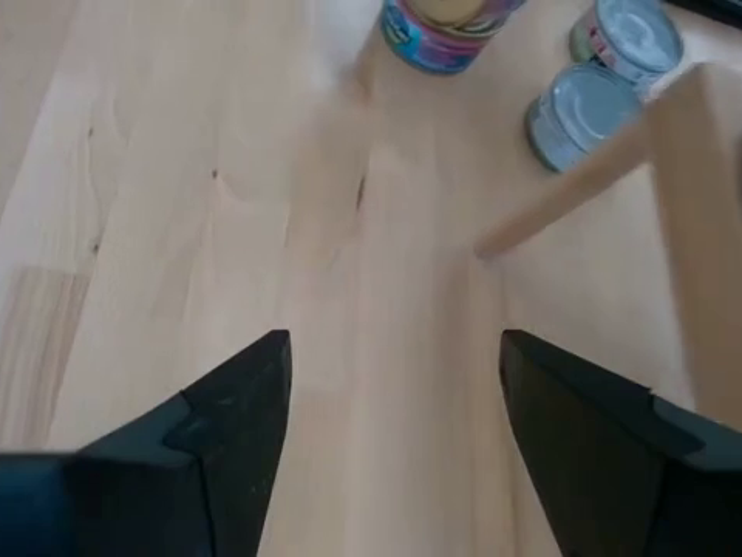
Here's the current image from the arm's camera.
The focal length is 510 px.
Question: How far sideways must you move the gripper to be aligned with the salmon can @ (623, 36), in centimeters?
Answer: 20.4 centimeters to the right.

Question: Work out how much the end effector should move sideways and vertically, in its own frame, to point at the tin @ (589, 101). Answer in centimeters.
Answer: 16.2 centimeters to the right; 4.9 centimeters up.

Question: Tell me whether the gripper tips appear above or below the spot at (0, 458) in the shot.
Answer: Above.

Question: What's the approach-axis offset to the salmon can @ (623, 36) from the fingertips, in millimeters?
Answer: 331 millimeters.

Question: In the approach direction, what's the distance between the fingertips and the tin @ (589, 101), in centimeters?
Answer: 28.0 centimeters.

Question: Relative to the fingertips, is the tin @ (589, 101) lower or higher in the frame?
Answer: Higher.

